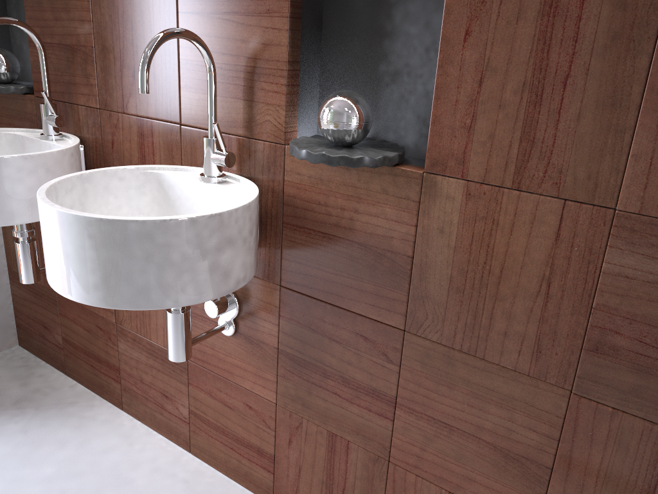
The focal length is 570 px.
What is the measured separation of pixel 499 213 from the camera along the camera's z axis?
95cm

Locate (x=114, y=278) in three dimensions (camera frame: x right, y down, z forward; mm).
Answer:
(-365, 54, 971)

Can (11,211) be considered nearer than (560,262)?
No

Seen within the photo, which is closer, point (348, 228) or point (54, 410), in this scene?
point (348, 228)

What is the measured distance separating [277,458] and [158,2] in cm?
113

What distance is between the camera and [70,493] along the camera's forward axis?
1.50 m

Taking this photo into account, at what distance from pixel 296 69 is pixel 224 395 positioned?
86cm

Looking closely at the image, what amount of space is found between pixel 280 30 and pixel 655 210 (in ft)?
2.41

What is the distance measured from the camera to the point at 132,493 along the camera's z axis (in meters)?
1.52

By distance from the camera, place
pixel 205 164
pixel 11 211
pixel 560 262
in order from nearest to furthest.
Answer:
pixel 560 262 < pixel 205 164 < pixel 11 211

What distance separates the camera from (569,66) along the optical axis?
83 cm

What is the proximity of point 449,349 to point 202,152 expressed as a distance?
708 mm

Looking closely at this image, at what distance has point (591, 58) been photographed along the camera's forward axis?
814mm

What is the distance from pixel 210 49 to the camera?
1.23 meters

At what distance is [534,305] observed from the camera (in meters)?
0.95

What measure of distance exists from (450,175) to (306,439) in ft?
2.44

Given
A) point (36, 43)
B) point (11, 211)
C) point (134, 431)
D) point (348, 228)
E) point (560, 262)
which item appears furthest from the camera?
point (134, 431)

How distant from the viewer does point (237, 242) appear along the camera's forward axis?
106cm

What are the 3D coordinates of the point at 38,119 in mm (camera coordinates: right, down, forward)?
(-860, -378, 1688)

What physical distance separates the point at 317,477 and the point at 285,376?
26cm

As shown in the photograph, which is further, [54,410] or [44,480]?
[54,410]

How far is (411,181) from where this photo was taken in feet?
3.37

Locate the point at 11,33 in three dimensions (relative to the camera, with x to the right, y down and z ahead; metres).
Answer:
(-1.04, -0.70, 1.87)
